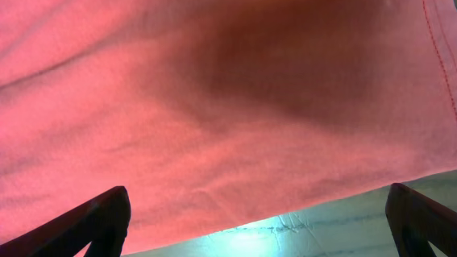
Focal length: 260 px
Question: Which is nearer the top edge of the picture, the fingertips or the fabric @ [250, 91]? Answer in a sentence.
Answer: The fabric @ [250, 91] is closer to the top edge than the fingertips.

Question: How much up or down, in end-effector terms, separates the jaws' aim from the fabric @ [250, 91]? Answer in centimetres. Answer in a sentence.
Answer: To bring the jaws onto the fabric @ [250, 91] vertically in the wrist view, the gripper should travel 1.7 centimetres up.

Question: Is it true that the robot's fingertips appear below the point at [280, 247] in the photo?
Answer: No.

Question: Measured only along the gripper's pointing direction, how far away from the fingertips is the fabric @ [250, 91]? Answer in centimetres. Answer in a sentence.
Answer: The fabric @ [250, 91] lies ahead of the gripper tips, along the gripper axis, by 7.6 centimetres.

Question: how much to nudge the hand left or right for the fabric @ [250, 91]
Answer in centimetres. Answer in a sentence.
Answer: Lining my fingers up with the fabric @ [250, 91] takes a sideways move of 0.4 centimetres left.

